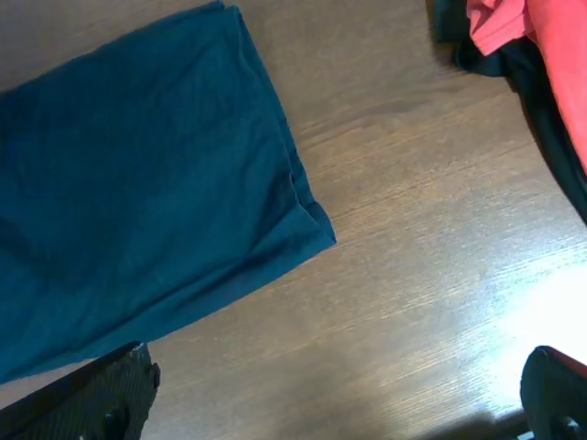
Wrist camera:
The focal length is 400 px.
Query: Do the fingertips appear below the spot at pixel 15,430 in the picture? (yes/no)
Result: No.
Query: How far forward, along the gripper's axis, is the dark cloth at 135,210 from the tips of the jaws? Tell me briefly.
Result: 0.286 metres along the approach axis.
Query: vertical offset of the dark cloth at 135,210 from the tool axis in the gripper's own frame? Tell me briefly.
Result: Go 0.083 metres down.
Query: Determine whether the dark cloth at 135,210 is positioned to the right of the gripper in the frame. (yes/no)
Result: No.
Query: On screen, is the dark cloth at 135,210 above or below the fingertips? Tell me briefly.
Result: The dark cloth at 135,210 appears above the fingertips in the shot.
